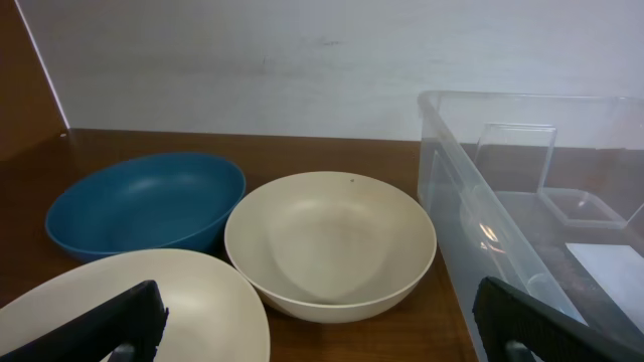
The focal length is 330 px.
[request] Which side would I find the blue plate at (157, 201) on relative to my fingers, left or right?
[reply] left
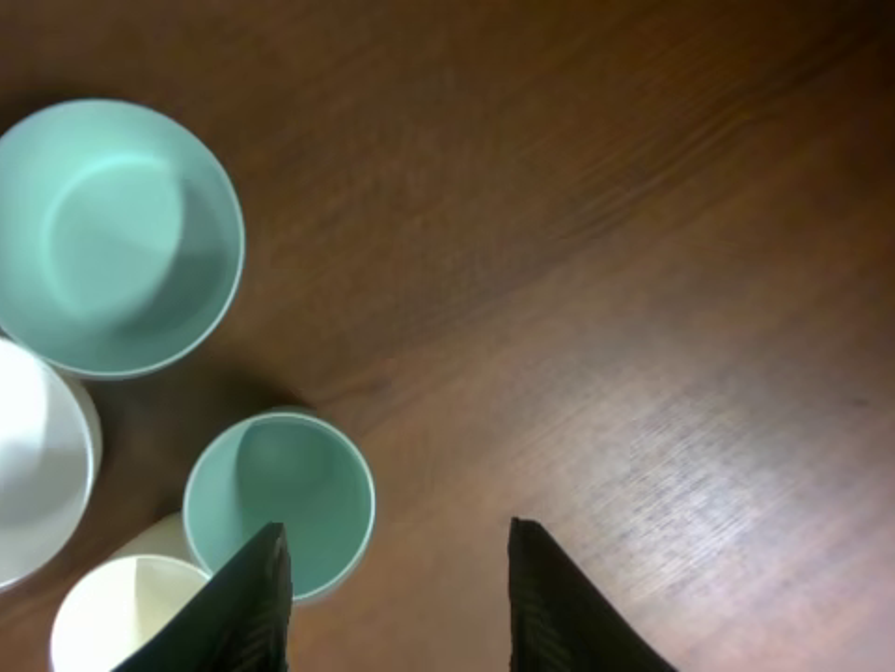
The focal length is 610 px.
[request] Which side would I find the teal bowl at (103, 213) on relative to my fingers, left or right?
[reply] left
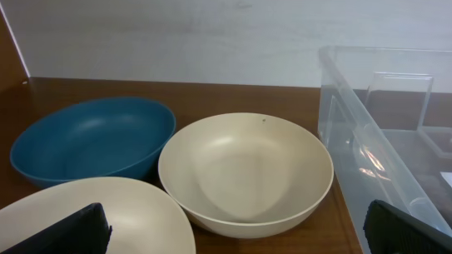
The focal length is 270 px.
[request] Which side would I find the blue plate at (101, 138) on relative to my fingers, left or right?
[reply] left
